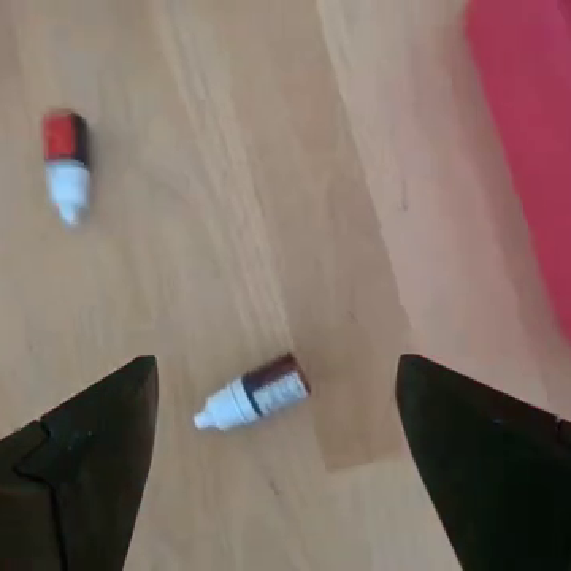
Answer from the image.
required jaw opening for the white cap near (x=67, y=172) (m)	0.017
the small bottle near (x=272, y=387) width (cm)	1.8
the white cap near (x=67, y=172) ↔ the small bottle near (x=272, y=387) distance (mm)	124
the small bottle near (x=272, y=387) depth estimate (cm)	19.9
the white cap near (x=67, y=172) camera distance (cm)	21.7
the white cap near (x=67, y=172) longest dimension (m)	0.028
